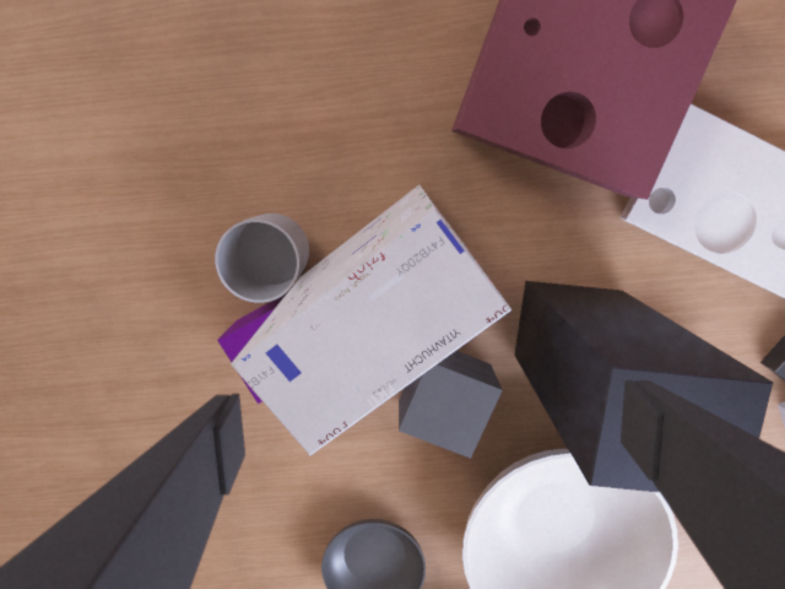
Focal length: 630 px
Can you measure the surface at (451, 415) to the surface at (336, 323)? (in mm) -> 189
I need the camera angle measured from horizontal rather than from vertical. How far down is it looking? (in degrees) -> 77
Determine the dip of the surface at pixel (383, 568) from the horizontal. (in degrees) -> 0
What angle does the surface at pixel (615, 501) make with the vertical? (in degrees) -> 58
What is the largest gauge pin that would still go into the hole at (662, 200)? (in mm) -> 19
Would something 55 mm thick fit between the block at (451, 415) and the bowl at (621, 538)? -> nope
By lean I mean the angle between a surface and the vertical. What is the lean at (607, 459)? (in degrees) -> 90
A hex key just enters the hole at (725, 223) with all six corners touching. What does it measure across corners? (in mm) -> 43
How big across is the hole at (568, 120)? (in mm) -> 35
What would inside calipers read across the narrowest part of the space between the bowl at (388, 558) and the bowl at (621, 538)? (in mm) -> 35
